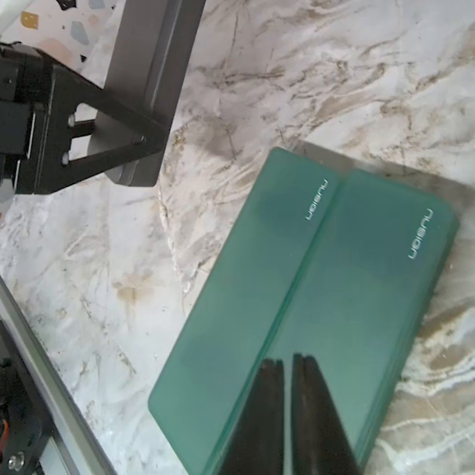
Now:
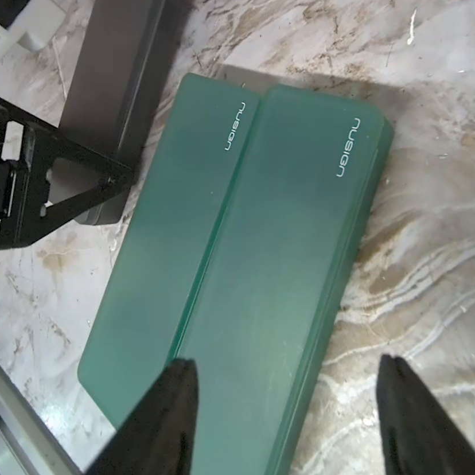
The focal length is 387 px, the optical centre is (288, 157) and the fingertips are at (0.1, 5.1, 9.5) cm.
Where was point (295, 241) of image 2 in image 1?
[366, 309]
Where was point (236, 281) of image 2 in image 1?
[308, 338]
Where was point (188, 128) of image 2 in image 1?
[271, 194]
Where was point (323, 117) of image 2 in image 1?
[397, 202]
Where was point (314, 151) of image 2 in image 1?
[388, 231]
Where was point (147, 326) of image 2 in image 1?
[218, 368]
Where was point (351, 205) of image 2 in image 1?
[422, 284]
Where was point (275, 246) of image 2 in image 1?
[347, 311]
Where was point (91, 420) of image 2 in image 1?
[148, 451]
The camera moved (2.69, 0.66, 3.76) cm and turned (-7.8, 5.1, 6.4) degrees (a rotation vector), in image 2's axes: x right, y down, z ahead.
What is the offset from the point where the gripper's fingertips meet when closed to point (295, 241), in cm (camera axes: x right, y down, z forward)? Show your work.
Match in image 1: (366, 309)
Lens distortion: small
Without the rotation = (366, 309) rotated by (7.8, -5.1, -6.4) degrees = (341, 242)
Shift in x = 341 - 295 = 46 px
Pixels from centre = 341 - 288 = 53 px
Depth = (focal length * move right - pixels from centre * move ahead) / shift = (387 * 2.69 - 53 * 3.76) / 46 = (1041.03 - 199.28) / 46 = 841.75 / 46 = 18.3 cm
Right of the camera ≈ 0.3 cm
Down from the camera ≈ 3.7 cm
Offset = (right, down, depth) - fingertips = (0.3, 3.7, 18.3) - (0.1, 5.1, 9.5) = (0.2, -1.4, 8.8) cm
Is that point where the fingertips would close? no
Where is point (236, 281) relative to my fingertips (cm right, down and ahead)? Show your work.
Match in image 1: (308, 338)
Lens distortion: small
Without the rotation = (308, 338) rotated by (7.8, -5.1, -6.4) degrees = (290, 276)
Shift in x = 290 - 236 = 54 px
Pixels from centre = 290 - 288 = 2 px
Depth = (focal length * move right - pixels from centre * move ahead) / shift = (387 * 2.69 - 2 * 3.76) / 54 = (1041.03 - 7.52) / 54 = 1033.51 / 54 = 19.1 cm
Right of the camera ≈ -2.6 cm
Down from the camera ≈ 5.7 cm
Offset = (right, down, depth) - fingertips = (-2.6, 5.7, 19.1) - (0.1, 5.1, 9.5) = (-2.7, 0.6, 9.6) cm
Is that point where the fingertips would close? no
